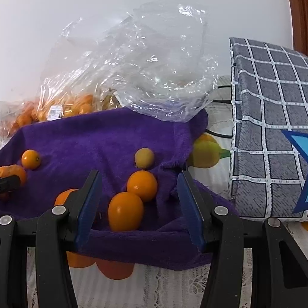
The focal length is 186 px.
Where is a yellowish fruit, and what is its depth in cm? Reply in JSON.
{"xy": [144, 158], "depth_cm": 21.4}
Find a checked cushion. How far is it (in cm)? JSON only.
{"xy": [296, 115], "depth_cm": 18.4}
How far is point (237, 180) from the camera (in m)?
0.157
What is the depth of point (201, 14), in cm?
19.7
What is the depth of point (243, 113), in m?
0.202
